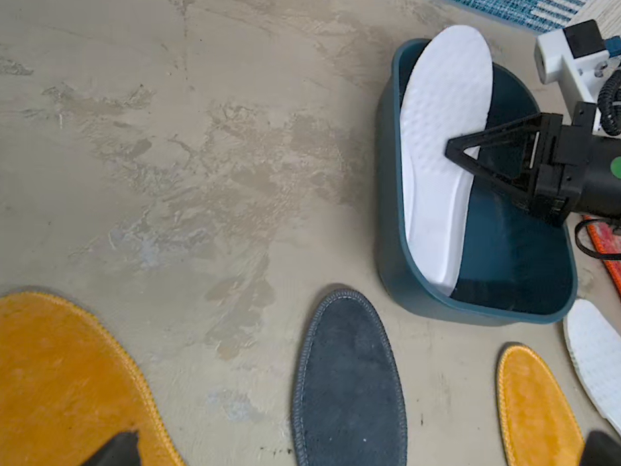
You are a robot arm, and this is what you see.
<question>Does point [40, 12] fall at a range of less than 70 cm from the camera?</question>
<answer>yes</answer>
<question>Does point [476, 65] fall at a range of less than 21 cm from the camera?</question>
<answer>no</answer>
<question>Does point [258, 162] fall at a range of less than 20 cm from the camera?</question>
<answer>no</answer>
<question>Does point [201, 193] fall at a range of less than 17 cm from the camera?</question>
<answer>no</answer>
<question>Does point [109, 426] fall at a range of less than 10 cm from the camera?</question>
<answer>no</answer>
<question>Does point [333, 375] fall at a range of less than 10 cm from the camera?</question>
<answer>no</answer>
